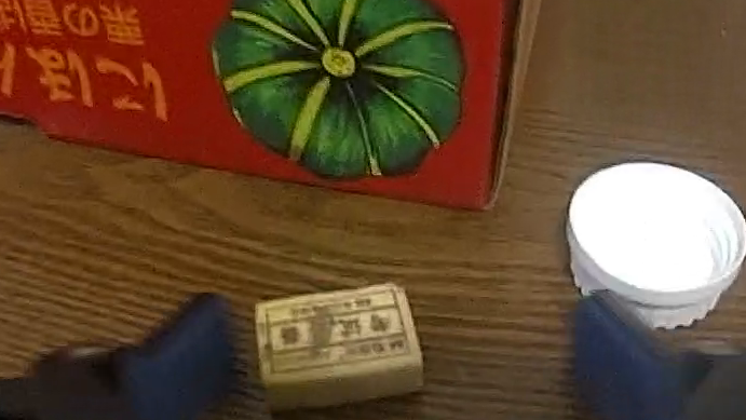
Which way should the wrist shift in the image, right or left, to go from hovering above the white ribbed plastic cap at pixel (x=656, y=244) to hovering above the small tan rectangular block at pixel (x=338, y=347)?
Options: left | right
left

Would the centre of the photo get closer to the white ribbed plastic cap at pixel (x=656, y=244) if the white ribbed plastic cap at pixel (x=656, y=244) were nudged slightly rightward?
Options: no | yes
no

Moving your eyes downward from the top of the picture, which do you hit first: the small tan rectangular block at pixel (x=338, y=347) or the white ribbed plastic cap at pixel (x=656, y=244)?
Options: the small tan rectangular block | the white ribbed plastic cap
the white ribbed plastic cap

